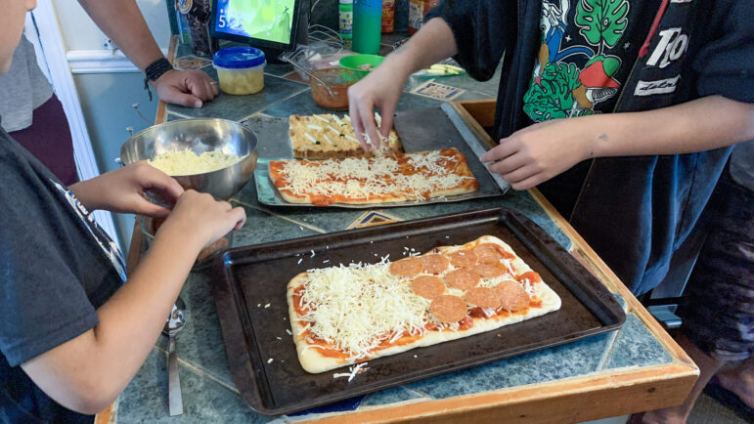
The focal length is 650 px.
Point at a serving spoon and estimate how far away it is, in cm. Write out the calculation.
Pixel: (173, 357)
Endpoints: (173, 415), (178, 297)
Span in the image = √((178 − 173)² + (415 − 297)²) = 118 px
Physical span ≈ 11.8 cm
Depth = focal length × physical span ÷ span in the image = 650 × 11.8 ÷ 118 = 65.0 cm
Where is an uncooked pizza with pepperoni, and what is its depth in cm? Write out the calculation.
Pixel: (411, 302)
Endpoints: (291, 325), (540, 278)
Span in the image = √((540 − 291)² + (325 − 278)²) = 253 px
Physical span ≈ 28.2 cm
Depth = focal length × physical span ÷ span in the image = 650 × 28.2 ÷ 253 = 72.5 cm
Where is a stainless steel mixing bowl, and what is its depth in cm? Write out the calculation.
Pixel: (199, 145)
Endpoints: (128, 139), (255, 161)
Span in the image = √((255 − 128)² + (161 − 139)²) = 129 px
Physical span ≈ 18.3 cm
Depth = focal length × physical span ÷ span in the image = 650 × 18.3 ÷ 129 = 92.2 cm
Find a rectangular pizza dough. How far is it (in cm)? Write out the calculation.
Pixel: (428, 337)
Endpoints: (293, 333), (550, 288)
Span in the image = √((550 − 293)² + (333 − 288)²) = 261 px
Physical span ≈ 27.6 cm
Depth = focal length × physical span ÷ span in the image = 650 × 27.6 ÷ 261 = 68.7 cm
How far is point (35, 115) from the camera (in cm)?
113.5
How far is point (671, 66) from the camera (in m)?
0.83
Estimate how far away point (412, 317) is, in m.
0.70
